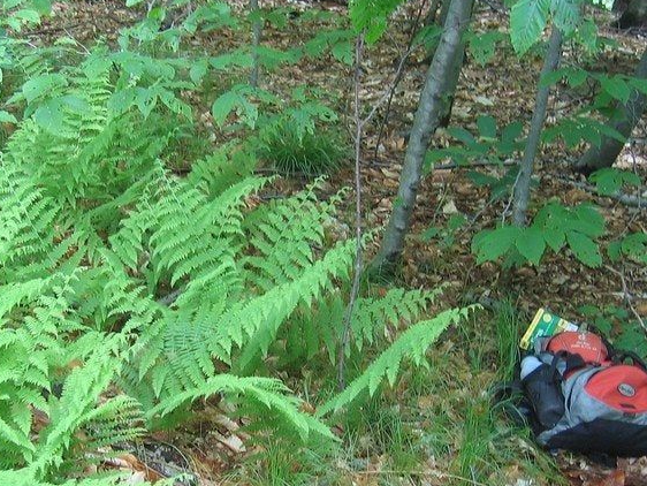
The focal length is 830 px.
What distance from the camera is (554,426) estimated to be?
12.9 feet

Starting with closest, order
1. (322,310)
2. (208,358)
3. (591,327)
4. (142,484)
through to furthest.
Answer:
(142,484) < (208,358) < (322,310) < (591,327)

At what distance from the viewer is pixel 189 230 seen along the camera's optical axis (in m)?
3.83

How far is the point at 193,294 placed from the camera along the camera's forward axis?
12.1 feet

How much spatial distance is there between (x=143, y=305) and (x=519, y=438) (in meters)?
1.87

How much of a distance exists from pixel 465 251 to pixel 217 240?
81.7 inches

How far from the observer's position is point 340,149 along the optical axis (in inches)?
238

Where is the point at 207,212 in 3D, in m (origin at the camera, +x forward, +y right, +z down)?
(3.91, -0.55, -0.14)

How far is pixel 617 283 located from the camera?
18.4ft

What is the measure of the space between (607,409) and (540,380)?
0.33 meters

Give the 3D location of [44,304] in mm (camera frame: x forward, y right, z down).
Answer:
(3452, -1194, 261)

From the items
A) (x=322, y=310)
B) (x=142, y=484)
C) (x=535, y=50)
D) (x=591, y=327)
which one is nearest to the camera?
(x=142, y=484)

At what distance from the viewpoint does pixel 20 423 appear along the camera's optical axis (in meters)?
2.70

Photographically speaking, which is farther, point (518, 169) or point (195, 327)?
point (518, 169)

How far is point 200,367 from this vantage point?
3.38m

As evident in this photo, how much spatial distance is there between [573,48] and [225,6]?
16.6 feet

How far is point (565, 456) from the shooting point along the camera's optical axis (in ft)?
13.3

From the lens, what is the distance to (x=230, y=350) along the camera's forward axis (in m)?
3.55

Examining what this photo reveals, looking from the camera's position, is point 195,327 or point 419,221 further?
point 419,221

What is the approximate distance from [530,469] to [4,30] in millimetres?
5082

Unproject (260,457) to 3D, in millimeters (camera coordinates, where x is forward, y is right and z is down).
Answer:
(3295, -252, 863)

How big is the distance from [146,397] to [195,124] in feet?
9.04

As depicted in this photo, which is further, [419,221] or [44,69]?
[419,221]
